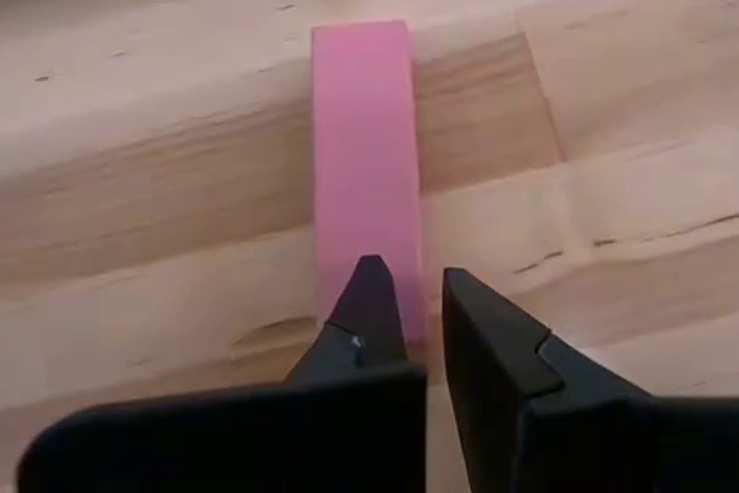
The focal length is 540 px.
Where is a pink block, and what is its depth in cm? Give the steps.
Position in the image: (363, 147)
Opposite edges: (314, 185), (417, 180)
Size in pixels = √((417 - 314)² + (185 - 180)²) = 103 px
True size ≈ 2.3 cm
Distance from the camera = focal length × true size / size in pixels = 540 × 2.3 / 103 = 12.1 cm
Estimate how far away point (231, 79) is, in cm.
14.1
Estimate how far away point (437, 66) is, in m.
0.139
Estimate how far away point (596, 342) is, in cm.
12.3
